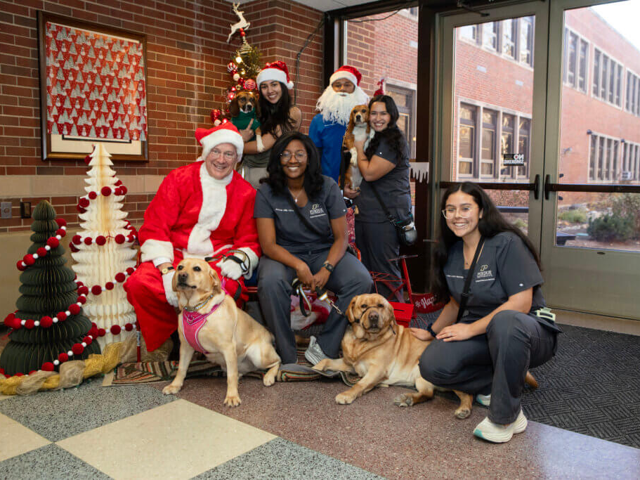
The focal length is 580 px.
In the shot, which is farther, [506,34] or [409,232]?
[506,34]

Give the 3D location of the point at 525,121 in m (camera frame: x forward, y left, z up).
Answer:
(4.72, -1.70, 0.98)

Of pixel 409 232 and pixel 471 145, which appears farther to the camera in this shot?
pixel 471 145

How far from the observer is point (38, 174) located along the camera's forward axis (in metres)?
4.20

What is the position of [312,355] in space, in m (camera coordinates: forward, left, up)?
(3.31, 0.04, -0.66)

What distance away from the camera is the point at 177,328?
331 centimetres

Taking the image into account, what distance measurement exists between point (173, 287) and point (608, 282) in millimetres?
3389

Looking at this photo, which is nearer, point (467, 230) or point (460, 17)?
point (467, 230)

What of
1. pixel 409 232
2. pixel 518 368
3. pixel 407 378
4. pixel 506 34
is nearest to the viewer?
pixel 518 368

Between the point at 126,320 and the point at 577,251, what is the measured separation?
342 centimetres

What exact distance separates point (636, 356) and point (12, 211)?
4227mm

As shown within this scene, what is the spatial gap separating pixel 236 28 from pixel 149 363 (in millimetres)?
3102

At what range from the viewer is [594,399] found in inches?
112

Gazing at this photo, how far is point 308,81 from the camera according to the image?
571cm

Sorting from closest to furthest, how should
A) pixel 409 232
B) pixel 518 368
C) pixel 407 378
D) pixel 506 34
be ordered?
pixel 518 368 → pixel 407 378 → pixel 409 232 → pixel 506 34

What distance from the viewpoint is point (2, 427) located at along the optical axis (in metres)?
2.53

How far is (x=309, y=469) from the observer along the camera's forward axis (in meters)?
2.15

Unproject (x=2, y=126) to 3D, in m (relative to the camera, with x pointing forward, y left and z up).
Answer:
(4.00, 2.18, 0.78)

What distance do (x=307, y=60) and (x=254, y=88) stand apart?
1.24m

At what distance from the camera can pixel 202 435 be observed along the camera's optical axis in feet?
8.07

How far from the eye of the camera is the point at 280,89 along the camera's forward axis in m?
4.08

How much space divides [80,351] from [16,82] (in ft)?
6.84

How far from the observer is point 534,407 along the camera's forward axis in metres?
2.76
